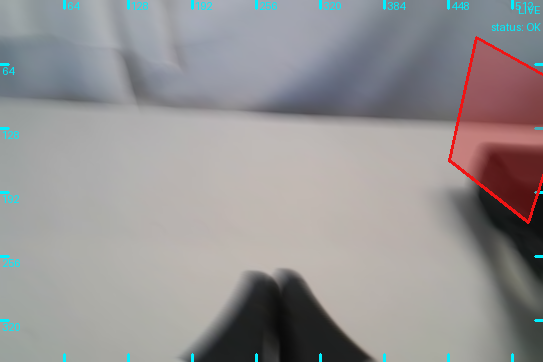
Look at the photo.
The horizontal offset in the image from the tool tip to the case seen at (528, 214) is 23 cm right.
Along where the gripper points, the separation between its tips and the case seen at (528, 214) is 28 cm.
